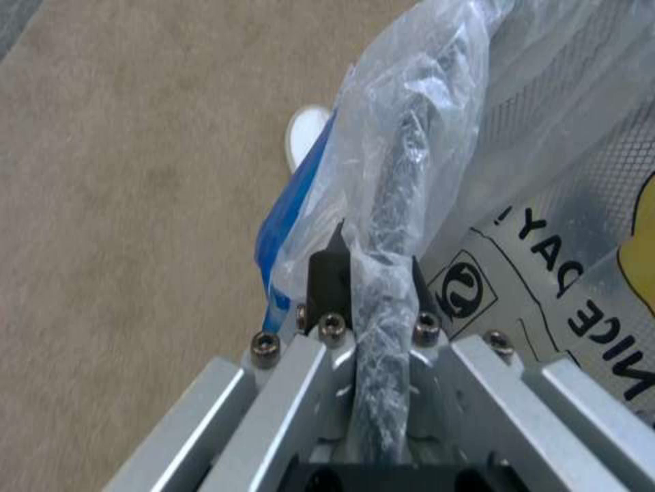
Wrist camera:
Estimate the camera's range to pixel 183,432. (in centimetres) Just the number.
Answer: 6.7
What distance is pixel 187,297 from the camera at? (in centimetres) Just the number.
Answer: 41.8
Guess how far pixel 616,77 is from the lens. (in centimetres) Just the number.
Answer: 16.8
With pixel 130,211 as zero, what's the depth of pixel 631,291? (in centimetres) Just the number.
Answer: -26.5
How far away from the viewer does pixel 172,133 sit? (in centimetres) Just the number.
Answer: 50.0
